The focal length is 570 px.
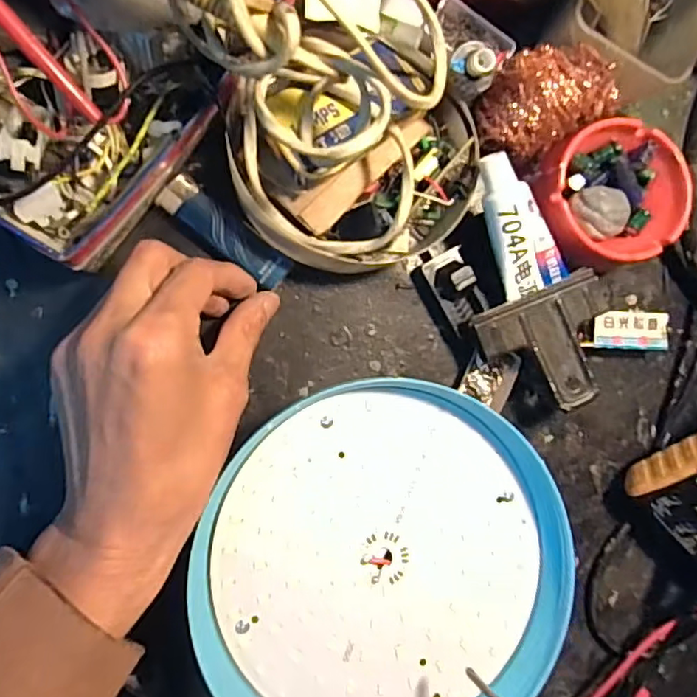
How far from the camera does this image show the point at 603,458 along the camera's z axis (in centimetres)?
36.5

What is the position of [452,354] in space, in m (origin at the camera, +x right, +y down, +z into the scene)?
(0.061, 0.000, 0.341)

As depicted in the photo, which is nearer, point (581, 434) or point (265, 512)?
point (265, 512)

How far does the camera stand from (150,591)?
0.249 meters

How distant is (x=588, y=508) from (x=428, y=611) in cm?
12.0

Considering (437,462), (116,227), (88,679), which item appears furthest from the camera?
(437,462)

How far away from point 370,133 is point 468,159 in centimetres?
9.3

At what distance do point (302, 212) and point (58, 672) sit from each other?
21.2cm

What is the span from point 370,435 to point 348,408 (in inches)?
0.71

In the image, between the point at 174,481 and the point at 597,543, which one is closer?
the point at 174,481

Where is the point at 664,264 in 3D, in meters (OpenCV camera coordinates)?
(0.200, -0.056, 0.361)

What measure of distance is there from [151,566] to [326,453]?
9.3 cm

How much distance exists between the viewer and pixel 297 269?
12.66 inches

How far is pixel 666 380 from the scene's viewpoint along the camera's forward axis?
0.365 metres

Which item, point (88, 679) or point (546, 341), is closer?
point (88, 679)

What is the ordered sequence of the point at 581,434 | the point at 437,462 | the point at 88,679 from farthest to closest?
the point at 581,434 → the point at 437,462 → the point at 88,679

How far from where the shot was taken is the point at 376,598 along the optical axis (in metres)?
0.309

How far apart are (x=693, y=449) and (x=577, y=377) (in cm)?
7.2

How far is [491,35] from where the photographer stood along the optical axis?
1.037 feet

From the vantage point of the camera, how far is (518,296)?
31.6 centimetres

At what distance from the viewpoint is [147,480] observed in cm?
24.2

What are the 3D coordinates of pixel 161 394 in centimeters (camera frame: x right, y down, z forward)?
(-7.6, 1.7, 23.5)

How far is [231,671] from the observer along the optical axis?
297 millimetres
